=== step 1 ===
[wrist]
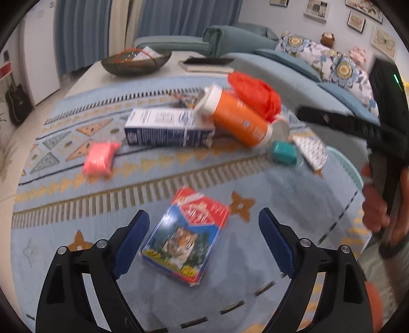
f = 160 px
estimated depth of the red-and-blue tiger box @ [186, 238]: 14cm
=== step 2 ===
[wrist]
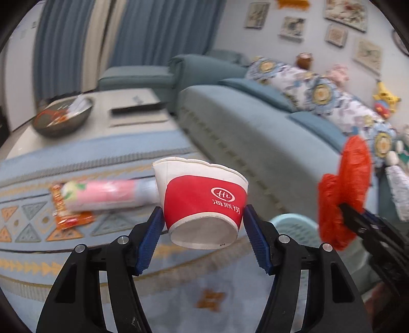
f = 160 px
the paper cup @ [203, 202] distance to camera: 10cm
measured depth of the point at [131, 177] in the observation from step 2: 30cm
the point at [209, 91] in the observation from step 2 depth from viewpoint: 102cm
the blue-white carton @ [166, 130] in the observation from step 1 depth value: 21cm
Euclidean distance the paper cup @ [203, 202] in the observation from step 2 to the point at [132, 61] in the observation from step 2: 244cm
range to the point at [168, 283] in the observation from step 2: 17cm
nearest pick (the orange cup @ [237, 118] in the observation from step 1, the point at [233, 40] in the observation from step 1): The orange cup @ [237, 118] in the observation from step 1
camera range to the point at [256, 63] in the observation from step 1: 88cm
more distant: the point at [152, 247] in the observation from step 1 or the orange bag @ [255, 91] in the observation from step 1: The orange bag @ [255, 91] in the observation from step 1
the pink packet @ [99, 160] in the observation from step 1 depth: 17cm
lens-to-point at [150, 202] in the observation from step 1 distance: 17cm
